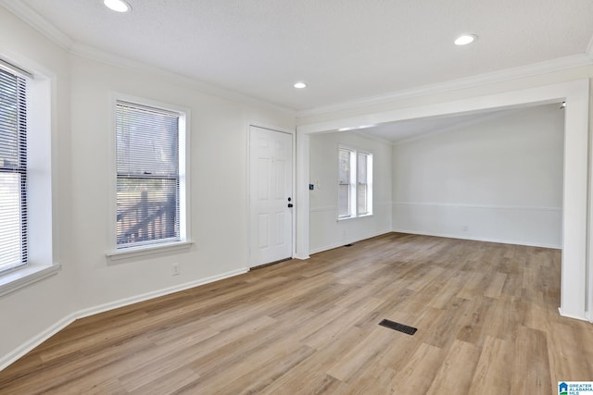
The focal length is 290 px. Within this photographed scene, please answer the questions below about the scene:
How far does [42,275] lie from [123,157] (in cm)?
128

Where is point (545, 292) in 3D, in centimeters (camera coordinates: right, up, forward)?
(301, -115, 350)

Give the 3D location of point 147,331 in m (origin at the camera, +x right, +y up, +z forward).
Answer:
(-1.29, -1.17, 2.52)

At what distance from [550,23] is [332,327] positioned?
3.09m

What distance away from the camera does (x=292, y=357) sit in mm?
2139

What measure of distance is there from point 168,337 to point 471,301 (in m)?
3.14

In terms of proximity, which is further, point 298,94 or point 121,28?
point 298,94

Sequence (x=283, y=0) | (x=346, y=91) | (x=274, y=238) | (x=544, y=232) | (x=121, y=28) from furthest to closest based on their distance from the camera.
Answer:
(x=544, y=232)
(x=274, y=238)
(x=346, y=91)
(x=121, y=28)
(x=283, y=0)

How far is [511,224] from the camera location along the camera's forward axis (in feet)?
21.4

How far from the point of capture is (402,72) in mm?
3275

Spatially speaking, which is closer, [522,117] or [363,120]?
[363,120]

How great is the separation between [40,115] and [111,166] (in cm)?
69

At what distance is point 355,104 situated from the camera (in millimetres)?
4367

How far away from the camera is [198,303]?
3107mm

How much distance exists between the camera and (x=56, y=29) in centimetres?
238

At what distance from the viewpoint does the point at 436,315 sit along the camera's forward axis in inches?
112

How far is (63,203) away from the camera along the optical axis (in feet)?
8.43

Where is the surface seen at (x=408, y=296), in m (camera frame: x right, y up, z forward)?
(1.30, -1.15, 3.37)

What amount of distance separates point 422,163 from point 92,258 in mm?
7503

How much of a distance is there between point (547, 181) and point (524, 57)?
455 centimetres

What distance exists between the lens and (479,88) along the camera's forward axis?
11.1 feet

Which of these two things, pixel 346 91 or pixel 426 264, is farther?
pixel 426 264

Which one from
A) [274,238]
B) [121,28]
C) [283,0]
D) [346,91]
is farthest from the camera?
[274,238]
